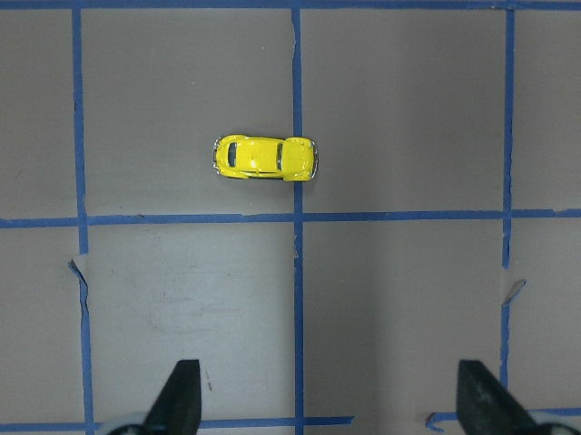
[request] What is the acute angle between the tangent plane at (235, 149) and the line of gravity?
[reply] About 71 degrees
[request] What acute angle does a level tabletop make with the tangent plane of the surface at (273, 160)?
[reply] About 9 degrees
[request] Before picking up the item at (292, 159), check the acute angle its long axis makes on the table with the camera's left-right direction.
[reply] About 2 degrees
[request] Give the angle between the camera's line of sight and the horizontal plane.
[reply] About 86 degrees
